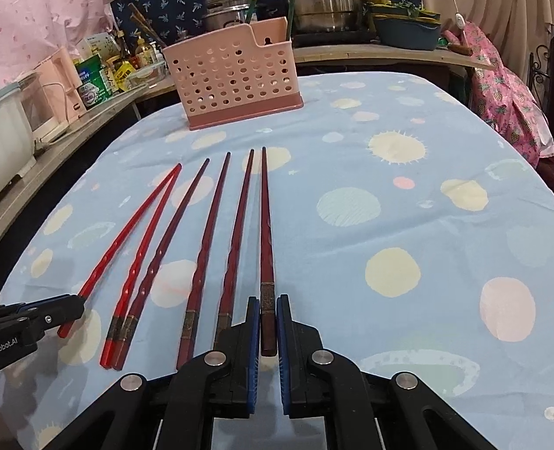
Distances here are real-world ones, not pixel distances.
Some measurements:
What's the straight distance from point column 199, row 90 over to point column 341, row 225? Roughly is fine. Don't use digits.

Thirty-two centimetres

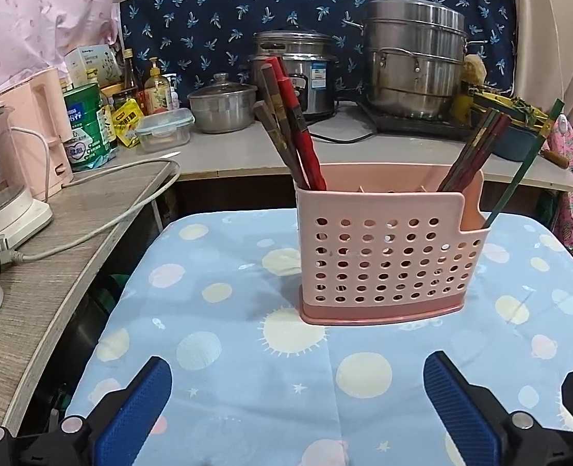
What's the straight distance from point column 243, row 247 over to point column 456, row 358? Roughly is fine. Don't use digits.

Thirty centimetres

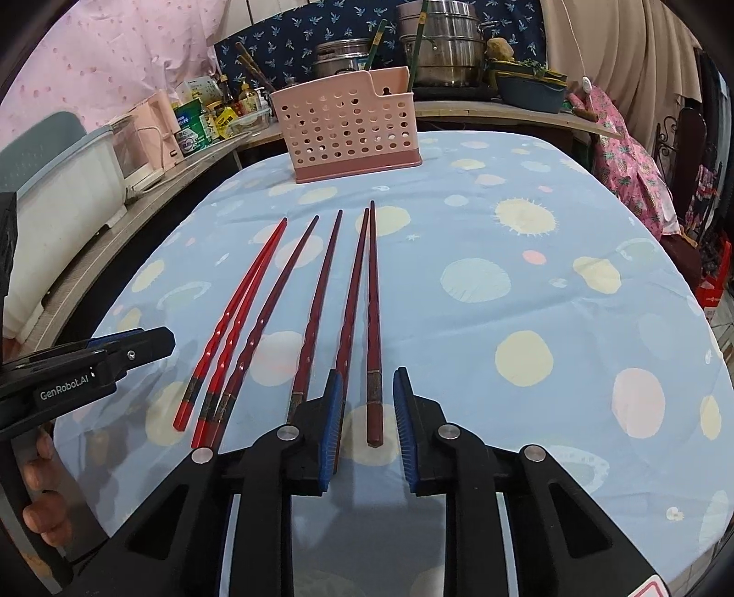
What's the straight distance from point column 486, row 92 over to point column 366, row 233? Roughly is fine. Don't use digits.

Eighty centimetres

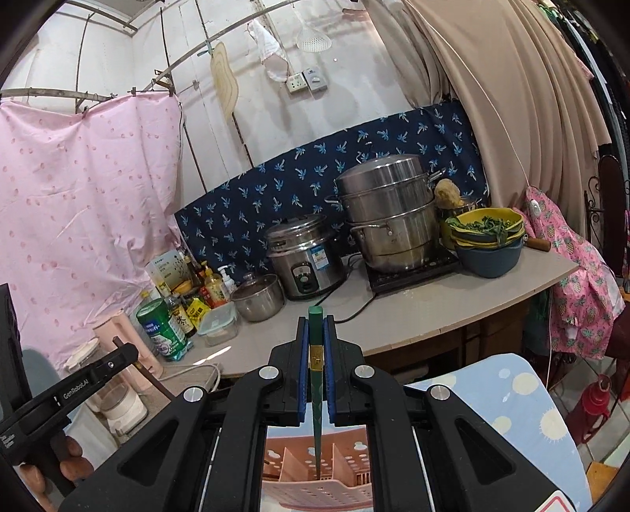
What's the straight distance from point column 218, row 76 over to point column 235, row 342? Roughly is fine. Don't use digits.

One hundred six centimetres

